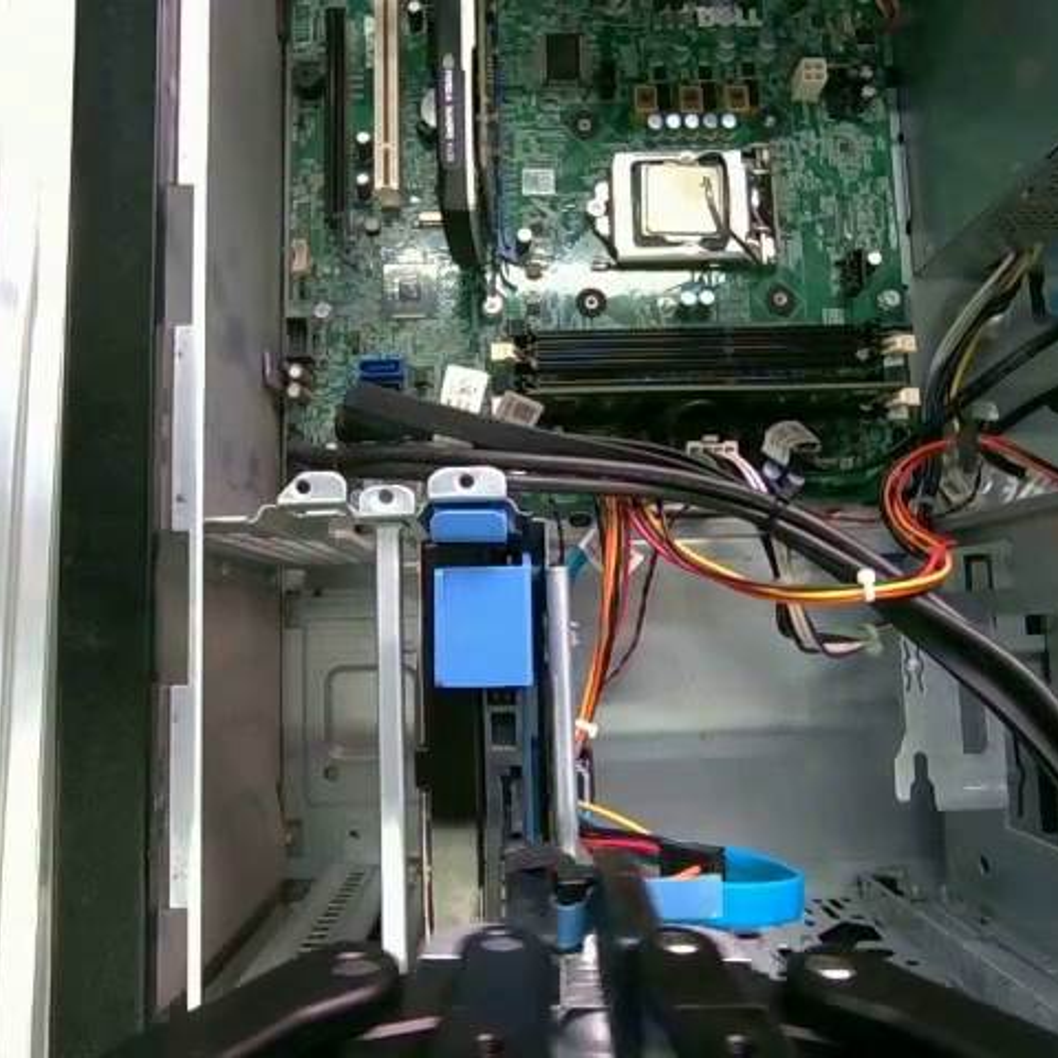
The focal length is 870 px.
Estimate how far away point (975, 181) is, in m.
0.308
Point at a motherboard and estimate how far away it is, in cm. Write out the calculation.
Position in the image: (622, 208)
Edge pixels: (287, 234), (900, 234)
Span in the image = 900 - 287 = 613 px
Actual span: about 24.5 cm
Depth = focal length * actual span / span in the image = 870 * 24.5 / 613 = 34.8 cm
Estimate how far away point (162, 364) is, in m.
0.181
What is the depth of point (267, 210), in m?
0.326
